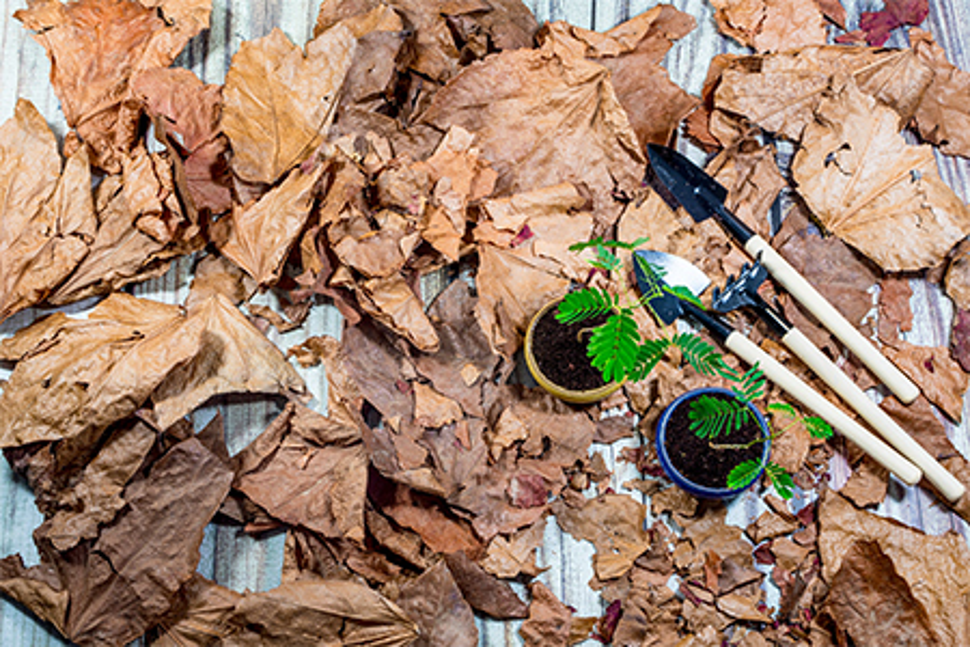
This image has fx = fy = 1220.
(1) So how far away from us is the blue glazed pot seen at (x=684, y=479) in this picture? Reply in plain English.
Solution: That's 66.7 cm.
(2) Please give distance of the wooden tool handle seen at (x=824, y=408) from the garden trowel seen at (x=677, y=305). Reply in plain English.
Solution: Close to 10.0 cm.
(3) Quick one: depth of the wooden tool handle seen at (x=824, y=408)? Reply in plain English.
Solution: I'd say 68.4 cm.
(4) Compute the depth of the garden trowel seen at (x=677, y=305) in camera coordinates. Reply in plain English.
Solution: The camera is 70.1 cm from the garden trowel seen at (x=677, y=305).
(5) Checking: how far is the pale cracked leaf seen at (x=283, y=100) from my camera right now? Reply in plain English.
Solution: 69.4 cm or so.
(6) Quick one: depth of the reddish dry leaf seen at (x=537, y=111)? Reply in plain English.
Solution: The camera is 71.1 cm from the reddish dry leaf seen at (x=537, y=111).
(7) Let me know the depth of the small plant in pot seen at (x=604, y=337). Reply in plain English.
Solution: That's 62.2 cm.
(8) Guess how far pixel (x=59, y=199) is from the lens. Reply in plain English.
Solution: Estimated at 68.0 cm.
